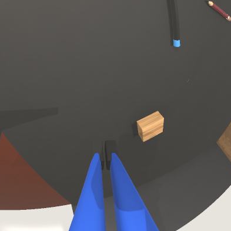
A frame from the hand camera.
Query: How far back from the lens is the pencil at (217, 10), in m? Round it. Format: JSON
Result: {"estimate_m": 0.15}
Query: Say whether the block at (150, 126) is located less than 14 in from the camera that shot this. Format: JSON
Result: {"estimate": true}
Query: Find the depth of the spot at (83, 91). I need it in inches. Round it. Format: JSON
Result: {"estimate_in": 7}
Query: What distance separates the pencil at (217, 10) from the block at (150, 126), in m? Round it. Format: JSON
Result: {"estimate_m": 0.25}
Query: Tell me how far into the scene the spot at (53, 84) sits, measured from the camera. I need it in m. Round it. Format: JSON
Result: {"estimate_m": 0.15}
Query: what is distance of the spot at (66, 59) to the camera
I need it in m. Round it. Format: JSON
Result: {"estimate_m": 0.14}
